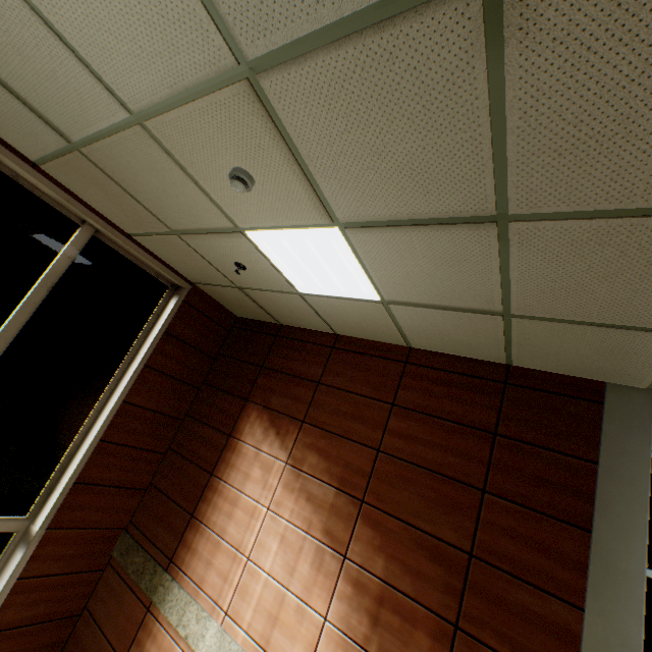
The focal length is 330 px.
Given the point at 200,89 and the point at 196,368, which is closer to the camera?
the point at 200,89

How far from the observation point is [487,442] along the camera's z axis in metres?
2.98

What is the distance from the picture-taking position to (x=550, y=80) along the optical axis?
43.3 inches

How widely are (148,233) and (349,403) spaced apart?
9.85ft

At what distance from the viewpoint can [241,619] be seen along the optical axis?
3197mm

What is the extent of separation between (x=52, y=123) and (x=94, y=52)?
3.61 feet

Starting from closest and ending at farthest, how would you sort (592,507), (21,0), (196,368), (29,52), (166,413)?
(21,0), (29,52), (592,507), (166,413), (196,368)

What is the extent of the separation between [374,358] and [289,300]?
1.22 m

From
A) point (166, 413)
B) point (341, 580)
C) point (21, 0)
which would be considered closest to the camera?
point (21, 0)

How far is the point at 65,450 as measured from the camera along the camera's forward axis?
3836 millimetres

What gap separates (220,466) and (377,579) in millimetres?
2268

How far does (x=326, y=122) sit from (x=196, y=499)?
437cm

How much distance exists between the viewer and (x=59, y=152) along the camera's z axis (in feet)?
9.16

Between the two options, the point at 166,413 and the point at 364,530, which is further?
the point at 166,413

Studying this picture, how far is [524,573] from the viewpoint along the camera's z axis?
2469 mm

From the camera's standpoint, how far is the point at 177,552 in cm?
386

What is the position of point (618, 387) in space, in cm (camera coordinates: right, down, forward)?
(244, 51, 271)

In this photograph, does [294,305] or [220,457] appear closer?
[294,305]

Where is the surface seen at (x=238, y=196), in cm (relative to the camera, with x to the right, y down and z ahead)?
(-63, -94, 236)

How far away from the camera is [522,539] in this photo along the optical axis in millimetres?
2562

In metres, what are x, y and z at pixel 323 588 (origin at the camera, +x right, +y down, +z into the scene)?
(-0.02, 2.43, 3.01)

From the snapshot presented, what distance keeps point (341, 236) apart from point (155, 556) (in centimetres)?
440

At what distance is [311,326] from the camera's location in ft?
14.5
